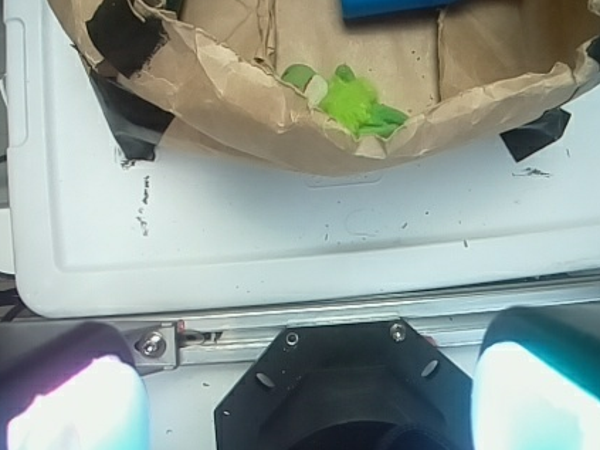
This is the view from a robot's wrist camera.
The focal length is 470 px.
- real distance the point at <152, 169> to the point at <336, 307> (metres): 0.138
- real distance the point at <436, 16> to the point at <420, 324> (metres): 0.187
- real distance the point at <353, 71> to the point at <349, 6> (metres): 0.039
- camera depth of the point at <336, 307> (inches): 11.1
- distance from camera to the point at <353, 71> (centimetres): 27.9
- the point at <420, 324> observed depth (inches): 11.0
